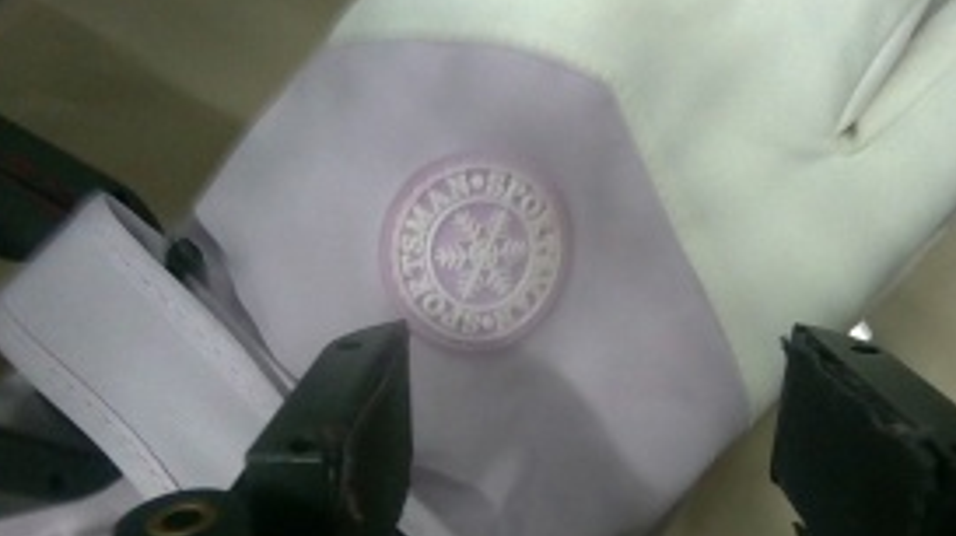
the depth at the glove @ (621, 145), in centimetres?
Around 12.0 cm
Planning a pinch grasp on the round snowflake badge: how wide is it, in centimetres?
Around 2.8 cm
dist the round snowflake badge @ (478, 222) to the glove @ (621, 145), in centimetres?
Around 2.6 cm
